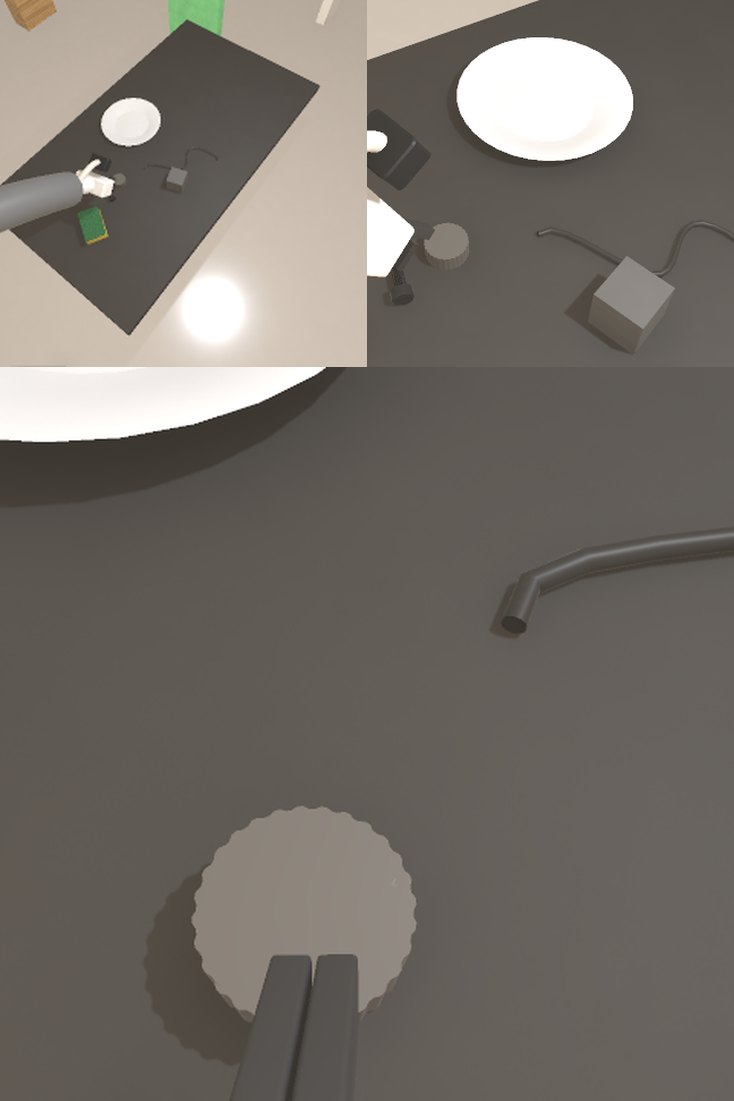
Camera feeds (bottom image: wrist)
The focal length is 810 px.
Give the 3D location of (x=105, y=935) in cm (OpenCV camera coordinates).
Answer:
(-4.9, 3.8, 15.6)

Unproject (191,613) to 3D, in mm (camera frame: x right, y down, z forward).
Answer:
(-40, -27, 188)

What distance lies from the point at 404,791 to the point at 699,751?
0.067 m

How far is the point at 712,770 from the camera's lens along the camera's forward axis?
176mm

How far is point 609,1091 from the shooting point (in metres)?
0.147

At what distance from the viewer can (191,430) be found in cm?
21.2

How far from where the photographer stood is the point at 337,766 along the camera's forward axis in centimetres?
17.3

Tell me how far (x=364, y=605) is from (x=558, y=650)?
47 millimetres

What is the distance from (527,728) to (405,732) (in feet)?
0.089

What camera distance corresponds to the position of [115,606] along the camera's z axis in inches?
7.39

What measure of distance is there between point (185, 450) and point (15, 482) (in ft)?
0.135

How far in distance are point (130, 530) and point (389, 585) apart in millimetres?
63

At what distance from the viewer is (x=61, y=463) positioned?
205 millimetres

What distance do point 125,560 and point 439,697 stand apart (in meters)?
0.080

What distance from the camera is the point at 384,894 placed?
0.144 m

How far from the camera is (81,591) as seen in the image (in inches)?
7.44

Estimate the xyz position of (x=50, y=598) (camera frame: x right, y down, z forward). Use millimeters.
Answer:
(-71, -31, 188)

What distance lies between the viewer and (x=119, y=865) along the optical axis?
16.2cm
